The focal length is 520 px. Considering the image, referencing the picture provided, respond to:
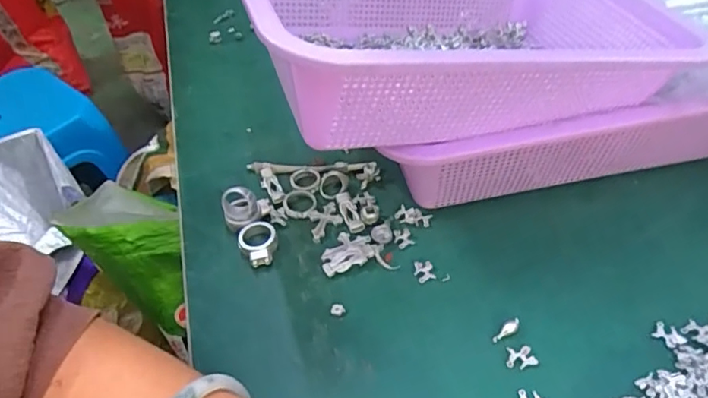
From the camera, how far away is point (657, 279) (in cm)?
31.9

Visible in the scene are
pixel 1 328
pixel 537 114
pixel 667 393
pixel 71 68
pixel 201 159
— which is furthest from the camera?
pixel 71 68

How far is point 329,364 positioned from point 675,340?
0.193 meters

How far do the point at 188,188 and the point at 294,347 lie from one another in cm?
17.3

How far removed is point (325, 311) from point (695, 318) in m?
0.213

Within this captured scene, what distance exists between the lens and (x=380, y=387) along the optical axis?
0.954 feet

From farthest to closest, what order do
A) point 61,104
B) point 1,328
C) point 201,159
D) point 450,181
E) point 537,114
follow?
1. point 61,104
2. point 201,159
3. point 450,181
4. point 537,114
5. point 1,328

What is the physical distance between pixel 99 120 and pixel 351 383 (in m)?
0.883

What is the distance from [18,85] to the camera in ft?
3.279

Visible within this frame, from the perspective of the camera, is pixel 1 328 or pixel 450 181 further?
pixel 450 181

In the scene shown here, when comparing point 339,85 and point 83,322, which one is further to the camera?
point 83,322

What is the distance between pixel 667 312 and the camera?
0.991 feet

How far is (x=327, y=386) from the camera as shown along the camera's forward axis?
0.960ft

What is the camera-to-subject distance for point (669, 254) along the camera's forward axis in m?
0.331

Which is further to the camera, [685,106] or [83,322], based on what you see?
[685,106]

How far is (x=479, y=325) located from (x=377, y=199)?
12.0cm

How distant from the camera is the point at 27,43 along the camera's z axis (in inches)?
64.44

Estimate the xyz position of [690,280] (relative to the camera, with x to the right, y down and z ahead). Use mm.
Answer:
(203, 49, 316)

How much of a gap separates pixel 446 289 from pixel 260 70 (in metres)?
0.308

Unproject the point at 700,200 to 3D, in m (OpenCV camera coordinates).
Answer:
(0.238, 0.001, 0.360)

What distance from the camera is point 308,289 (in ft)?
1.103

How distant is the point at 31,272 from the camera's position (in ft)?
0.818

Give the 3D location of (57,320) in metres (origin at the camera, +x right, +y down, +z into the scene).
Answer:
(-0.146, 0.060, 0.257)
